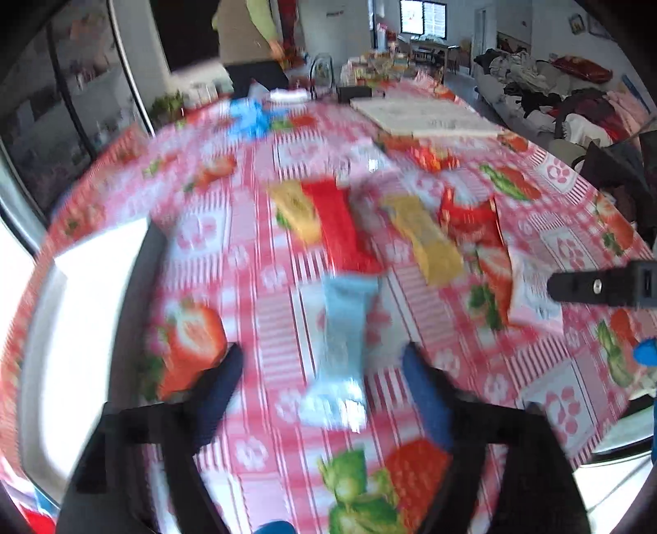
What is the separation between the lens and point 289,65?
91.14 inches

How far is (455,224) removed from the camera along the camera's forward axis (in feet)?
0.614

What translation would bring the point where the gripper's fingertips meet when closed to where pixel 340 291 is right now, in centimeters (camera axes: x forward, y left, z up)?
(3.3, -1.2, 2.7)

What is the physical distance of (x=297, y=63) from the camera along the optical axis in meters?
2.432

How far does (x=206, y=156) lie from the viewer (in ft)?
1.091

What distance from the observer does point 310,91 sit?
0.443 m

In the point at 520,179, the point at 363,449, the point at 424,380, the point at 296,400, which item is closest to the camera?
the point at 424,380

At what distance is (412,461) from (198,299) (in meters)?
0.186

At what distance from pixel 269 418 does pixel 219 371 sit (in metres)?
0.066

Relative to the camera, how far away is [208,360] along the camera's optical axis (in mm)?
154

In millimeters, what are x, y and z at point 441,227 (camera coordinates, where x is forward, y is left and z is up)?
(197, -102, 46)

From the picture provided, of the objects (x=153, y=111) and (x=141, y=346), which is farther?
(x=153, y=111)

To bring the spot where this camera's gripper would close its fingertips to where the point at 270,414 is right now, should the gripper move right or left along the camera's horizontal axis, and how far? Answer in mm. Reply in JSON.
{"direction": "left", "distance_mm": 31}

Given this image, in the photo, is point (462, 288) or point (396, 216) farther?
point (396, 216)

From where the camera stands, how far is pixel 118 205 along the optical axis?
11.91 inches

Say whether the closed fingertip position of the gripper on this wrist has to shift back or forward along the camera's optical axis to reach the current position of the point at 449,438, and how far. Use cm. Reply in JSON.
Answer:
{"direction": "back", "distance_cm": 7.4}

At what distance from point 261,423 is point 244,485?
0.043 meters

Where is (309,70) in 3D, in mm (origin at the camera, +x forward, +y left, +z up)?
(2567, 175, 2870)

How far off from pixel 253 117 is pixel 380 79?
3.484 feet

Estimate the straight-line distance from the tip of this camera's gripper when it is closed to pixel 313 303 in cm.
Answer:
4.6

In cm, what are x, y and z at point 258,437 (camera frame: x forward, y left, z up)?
(12.4, 3.7, -9.1)

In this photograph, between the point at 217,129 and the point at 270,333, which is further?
the point at 217,129

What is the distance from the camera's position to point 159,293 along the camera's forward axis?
0.189 meters

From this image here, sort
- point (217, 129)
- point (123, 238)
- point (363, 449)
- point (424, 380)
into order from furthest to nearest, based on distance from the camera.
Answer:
point (217, 129) > point (123, 238) > point (363, 449) > point (424, 380)

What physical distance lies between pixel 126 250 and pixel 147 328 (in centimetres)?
11.6

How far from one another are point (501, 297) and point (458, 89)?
12.458ft

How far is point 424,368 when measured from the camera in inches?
3.53
